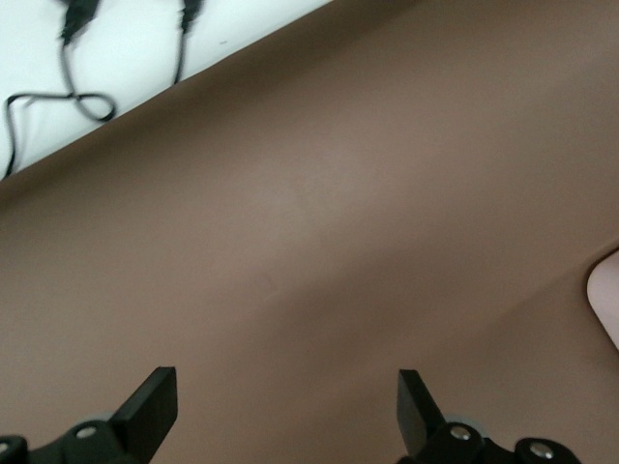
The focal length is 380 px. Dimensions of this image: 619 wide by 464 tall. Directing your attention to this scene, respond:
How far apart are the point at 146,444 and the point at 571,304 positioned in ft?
1.63

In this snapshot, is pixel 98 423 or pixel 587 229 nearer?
pixel 98 423

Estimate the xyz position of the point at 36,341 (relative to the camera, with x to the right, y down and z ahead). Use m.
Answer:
(-0.337, 0.129, 0.453)

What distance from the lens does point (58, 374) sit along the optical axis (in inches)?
17.94

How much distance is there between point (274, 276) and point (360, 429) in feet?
0.71

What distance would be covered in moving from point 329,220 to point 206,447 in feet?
1.04

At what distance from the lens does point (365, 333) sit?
452 mm

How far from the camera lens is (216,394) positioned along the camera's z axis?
0.45 metres

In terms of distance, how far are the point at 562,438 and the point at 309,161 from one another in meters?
0.46

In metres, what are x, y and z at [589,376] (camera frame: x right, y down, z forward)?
(0.341, 0.173, 0.458)

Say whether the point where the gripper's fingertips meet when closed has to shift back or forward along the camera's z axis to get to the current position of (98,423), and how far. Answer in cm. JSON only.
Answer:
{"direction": "back", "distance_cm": 5.6}

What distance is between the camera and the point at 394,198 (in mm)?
446

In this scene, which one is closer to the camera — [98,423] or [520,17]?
[98,423]

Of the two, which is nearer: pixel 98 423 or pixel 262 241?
pixel 98 423

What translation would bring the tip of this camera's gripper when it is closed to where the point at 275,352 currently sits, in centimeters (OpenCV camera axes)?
(-3.5, 7.8, 28.8)

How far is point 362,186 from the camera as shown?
445 millimetres

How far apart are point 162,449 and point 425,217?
0.43 metres

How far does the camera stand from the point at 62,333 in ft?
1.48

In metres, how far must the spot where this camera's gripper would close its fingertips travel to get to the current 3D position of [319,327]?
0.29

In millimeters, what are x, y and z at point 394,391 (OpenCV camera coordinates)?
(99, 189, 452)

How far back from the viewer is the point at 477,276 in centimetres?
45.2

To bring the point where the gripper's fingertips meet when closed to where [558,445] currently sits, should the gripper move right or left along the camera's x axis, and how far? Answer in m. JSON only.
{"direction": "right", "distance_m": 0.075}

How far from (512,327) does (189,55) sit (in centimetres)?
49.6

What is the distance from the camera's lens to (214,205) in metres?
0.44

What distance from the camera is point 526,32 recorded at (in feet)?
1.42
